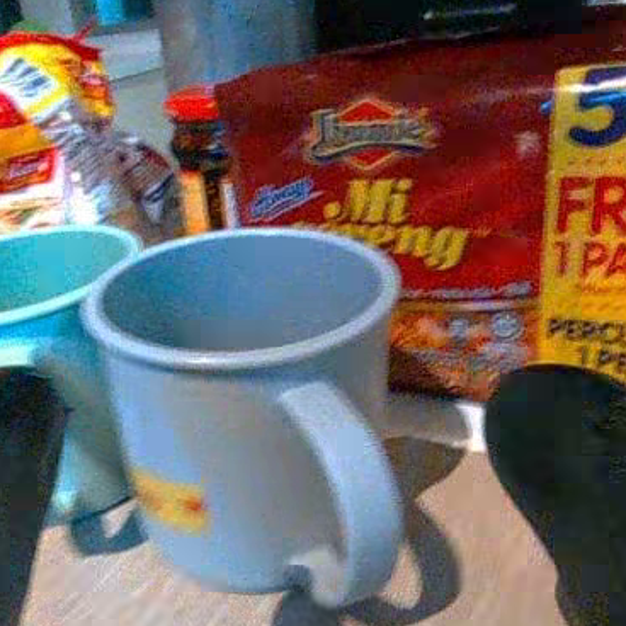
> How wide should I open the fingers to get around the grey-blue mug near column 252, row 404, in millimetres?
approx. 69 mm
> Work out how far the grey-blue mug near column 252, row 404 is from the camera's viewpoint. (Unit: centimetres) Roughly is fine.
approx. 15 cm
